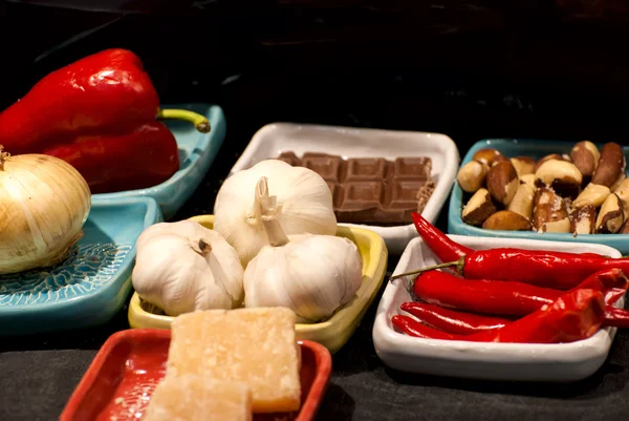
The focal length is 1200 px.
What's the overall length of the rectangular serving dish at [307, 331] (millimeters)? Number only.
116

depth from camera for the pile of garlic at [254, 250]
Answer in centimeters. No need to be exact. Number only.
57

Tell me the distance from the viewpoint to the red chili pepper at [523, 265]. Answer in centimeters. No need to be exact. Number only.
56

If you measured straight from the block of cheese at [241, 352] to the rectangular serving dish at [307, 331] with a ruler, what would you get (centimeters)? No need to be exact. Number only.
4

